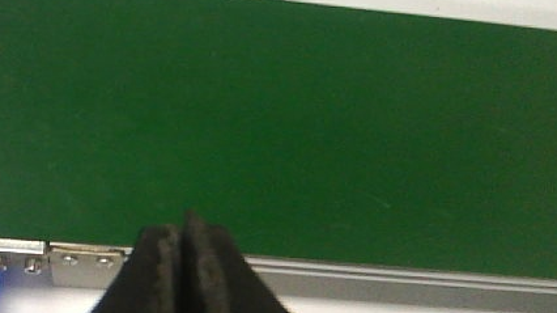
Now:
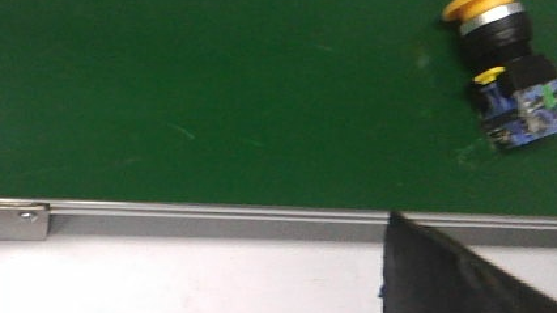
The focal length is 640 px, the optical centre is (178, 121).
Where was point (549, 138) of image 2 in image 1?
out of view
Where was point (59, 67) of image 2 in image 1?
[134, 129]
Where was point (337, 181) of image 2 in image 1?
[391, 241]
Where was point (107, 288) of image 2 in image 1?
out of view
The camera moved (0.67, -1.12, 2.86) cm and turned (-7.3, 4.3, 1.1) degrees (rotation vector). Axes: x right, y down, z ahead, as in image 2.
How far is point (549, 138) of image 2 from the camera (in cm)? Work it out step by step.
Same point in image 1: out of view, so can't triangulate
Estimated depth ≈ 32.0 cm
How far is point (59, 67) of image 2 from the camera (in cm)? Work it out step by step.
Same point in image 1: (134, 129)
Lens distortion: small
Corrected for the turn = (134, 129) rotated by (7.3, -4.3, -1.1) degrees = (84, 48)
Disparity in x = 84 - 59 = 25 px
Pixels from centre = 84 - 178 = -94 px
Depth = (focal length × move right - pixels from centre × move ahead) / disparity = (640 × 0.67 - (-94) × 2.86) / 25 = (428.8 - (-268.84)) / 25 = 697.64 / 25 = 27.9 cm
